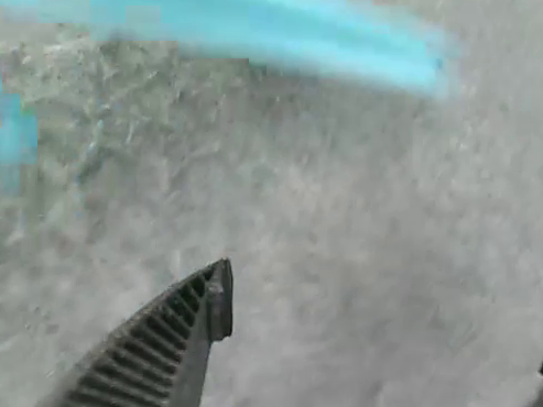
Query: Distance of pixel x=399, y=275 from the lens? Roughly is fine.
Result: Roughly 33 centimeters.
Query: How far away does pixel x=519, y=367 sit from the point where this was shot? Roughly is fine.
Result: Roughly 35 centimeters.
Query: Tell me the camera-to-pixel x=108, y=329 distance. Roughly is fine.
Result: Roughly 27 centimeters.
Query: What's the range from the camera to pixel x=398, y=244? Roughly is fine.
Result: Roughly 33 centimeters.
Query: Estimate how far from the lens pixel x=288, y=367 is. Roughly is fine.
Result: Roughly 30 centimeters.
